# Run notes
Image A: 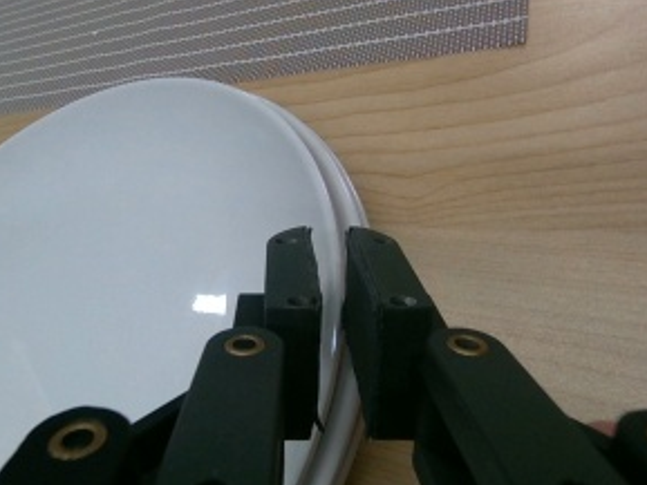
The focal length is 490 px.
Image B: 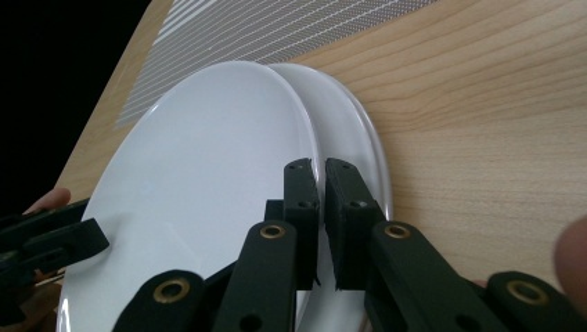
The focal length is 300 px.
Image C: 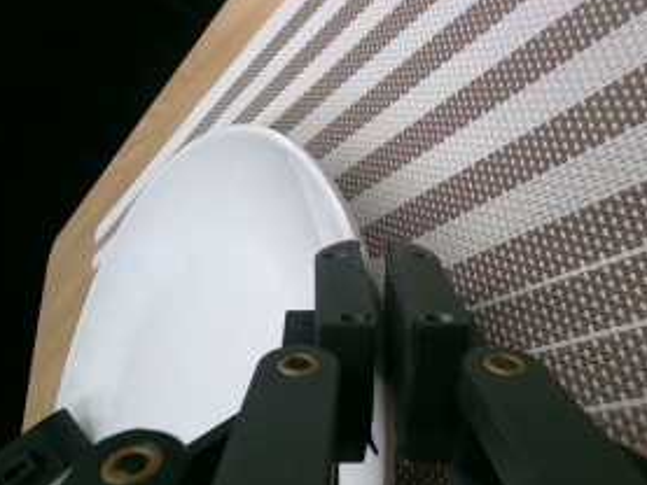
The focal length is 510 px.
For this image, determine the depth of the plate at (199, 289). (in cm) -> 21.4 centimeters
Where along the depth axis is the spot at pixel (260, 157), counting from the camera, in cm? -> 18.0 centimeters
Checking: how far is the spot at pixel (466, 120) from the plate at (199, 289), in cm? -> 13.2 centimeters
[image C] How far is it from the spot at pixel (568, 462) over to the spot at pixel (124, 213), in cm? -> 34.1 centimeters
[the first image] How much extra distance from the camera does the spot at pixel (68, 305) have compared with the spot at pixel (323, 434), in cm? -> 8.4 centimeters
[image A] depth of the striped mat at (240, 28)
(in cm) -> 23.6 centimeters
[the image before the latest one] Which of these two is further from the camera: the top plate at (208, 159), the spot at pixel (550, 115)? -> the top plate at (208, 159)
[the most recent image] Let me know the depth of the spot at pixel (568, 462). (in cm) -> 5.1 centimeters
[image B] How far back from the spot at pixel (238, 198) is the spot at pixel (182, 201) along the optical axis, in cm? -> 3.0 centimeters
